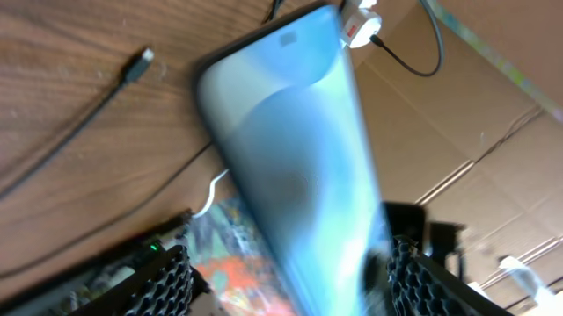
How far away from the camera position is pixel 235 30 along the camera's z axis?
0.905ft

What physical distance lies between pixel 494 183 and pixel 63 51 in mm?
977

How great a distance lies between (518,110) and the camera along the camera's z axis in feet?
2.49

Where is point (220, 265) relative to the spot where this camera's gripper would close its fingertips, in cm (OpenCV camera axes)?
(-25.7, 41.3, 109.5)

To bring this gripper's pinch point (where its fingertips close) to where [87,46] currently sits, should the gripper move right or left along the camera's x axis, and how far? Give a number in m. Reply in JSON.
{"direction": "left", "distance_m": 0.120}

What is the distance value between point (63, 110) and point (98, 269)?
1.209 ft

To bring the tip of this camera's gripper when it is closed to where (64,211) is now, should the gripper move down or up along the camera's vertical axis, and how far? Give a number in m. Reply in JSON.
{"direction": "down", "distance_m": 0.022}

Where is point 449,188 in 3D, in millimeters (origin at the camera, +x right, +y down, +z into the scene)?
(497, 88, 843)

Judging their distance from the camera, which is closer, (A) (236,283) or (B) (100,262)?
(B) (100,262)

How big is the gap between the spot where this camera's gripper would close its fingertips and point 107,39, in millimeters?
180

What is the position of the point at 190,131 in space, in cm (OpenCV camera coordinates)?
(-12.0, -3.6, 37.2)

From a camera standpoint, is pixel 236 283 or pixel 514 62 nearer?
pixel 514 62

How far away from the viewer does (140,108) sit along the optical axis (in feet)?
0.85

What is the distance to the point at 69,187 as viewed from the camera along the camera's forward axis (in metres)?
0.27

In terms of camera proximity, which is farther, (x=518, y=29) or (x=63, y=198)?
(x=518, y=29)

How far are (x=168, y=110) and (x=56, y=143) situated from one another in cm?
10.4

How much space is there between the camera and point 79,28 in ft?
0.54

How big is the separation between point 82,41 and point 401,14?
800mm

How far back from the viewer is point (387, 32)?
79.9cm

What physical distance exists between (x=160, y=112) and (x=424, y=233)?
263mm

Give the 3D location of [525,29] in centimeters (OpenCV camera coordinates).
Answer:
(47.9, -25.5, 55.8)

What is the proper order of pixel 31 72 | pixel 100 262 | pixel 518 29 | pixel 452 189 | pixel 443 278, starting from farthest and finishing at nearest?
1. pixel 452 189
2. pixel 518 29
3. pixel 100 262
4. pixel 31 72
5. pixel 443 278

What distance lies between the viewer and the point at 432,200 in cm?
86.6

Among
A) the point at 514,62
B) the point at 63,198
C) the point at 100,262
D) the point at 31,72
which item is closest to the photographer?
the point at 31,72

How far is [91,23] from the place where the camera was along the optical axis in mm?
167

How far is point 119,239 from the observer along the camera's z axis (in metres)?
0.47

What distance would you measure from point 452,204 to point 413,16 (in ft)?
1.84
